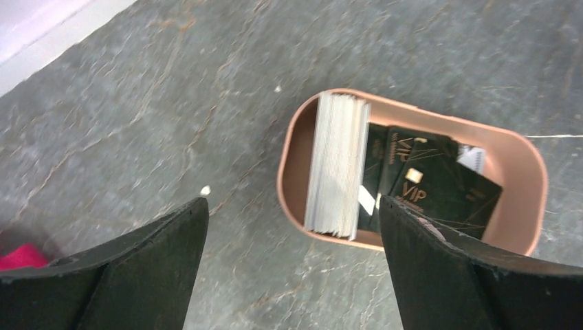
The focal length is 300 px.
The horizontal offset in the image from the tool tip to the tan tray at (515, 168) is seventeen centimetres to the right.
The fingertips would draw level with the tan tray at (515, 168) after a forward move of six centimetres.
